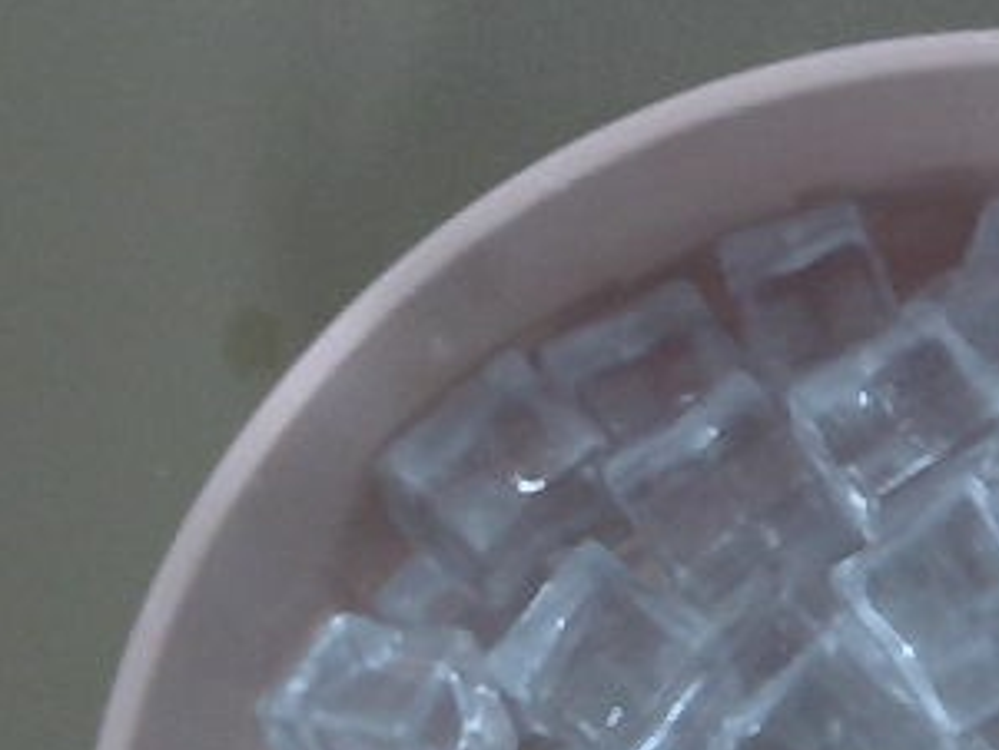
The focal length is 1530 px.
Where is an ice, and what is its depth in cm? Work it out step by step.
Position in the image: (808, 290)
Opposite edges: (741, 313), (880, 266)
Apparent size = sqrt((880 - 741)^2 + (313 - 266)^2) = 147 px
Physical size ≈ 1.9 cm
Depth = focal length * physical size / apparent size = 1530 * 1.9 / 147 = 19.8 cm
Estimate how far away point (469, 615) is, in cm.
20.2
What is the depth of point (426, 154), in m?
0.258
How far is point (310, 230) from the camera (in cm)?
26.0
